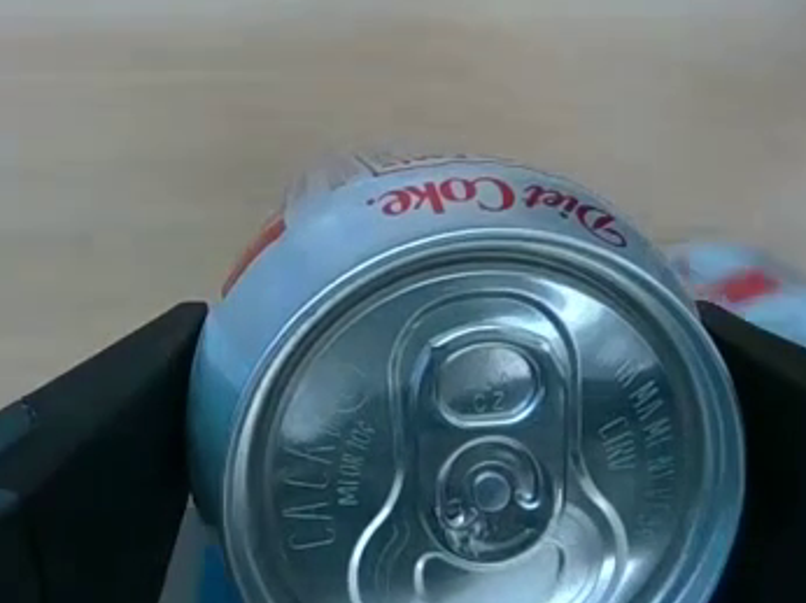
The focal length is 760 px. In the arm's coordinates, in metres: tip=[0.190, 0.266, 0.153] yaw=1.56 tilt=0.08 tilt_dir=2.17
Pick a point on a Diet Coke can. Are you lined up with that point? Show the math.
Diet Coke can: pixel (467, 417)
Spot straight below the gripper: (456, 347)
Error right in the image: about -0.004 m
Error up in the image: about 0.007 m (measured parallel to the ground, though from here the point appears below the landing spot)
Image right, in the arm's axes = (cos(yaw), sin(yaw)) = (cos(1.56), sin(1.56)) = (0.011, 1.000)
Image up, in the arm's axes = (-sin(yaw), cos(yaw)) = (-1.000, 0.011)
Move = error right * image right + error up * image up = -0.004 * (0.011, 1.000) + 0.007 * (-1.000, 0.011) = (-0.007, -0.004) m
Target = tip + move = (0.190, 0.266) + (-0.007, -0.004) = (0.183, 0.262) m
Distance to move = sqrt((-0.007)^2 + (-0.004)^2) = 0.008 m
Lined up (within 0.02 m)? 0.008 < 0.02, so yes
